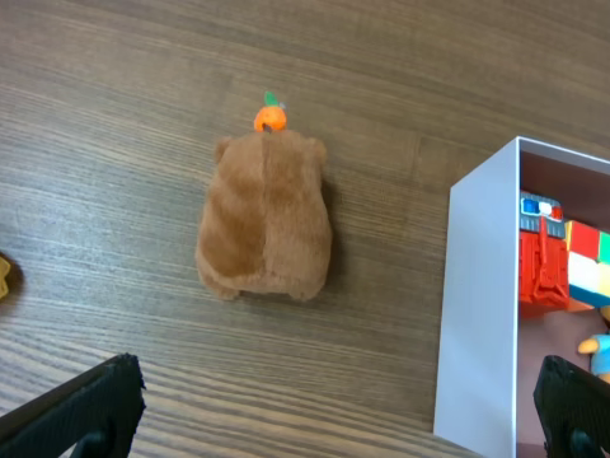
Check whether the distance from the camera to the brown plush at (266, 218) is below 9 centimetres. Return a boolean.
False

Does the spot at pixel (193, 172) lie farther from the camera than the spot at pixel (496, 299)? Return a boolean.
True

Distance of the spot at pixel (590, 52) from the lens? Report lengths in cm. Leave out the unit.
40.7

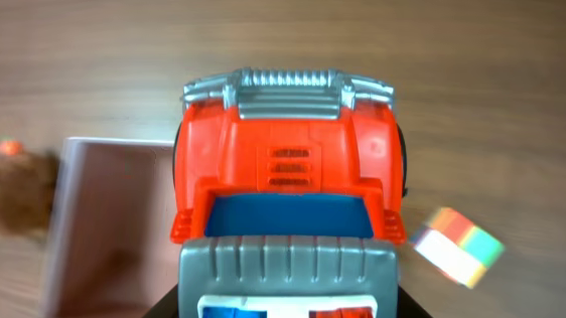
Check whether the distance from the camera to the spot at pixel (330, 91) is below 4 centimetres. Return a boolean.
False

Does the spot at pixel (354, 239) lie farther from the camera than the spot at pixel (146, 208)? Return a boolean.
False

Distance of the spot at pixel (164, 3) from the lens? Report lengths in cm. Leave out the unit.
46.8

